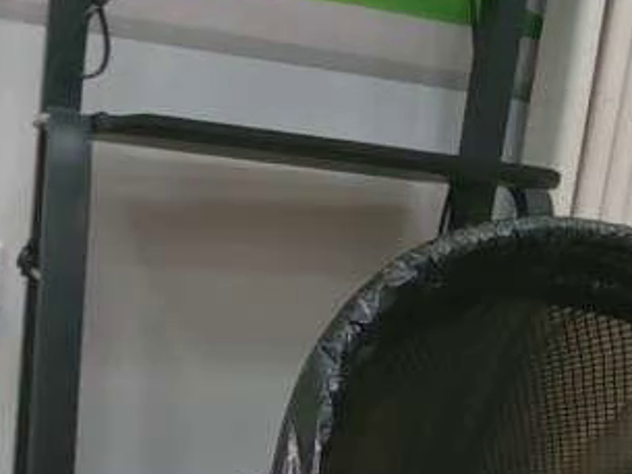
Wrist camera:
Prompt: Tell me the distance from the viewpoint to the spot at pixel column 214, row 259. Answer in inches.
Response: Close to 41.7 in.

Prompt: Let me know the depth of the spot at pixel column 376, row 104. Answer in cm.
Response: I'd say 112.3 cm.

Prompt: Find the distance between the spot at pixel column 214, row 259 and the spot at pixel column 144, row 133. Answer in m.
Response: Straight line: 0.363 m.

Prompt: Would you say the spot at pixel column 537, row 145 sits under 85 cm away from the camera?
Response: no

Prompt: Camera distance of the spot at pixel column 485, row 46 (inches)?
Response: About 41.4 in from the camera.

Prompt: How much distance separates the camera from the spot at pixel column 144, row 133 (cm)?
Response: It's about 71.8 cm away.

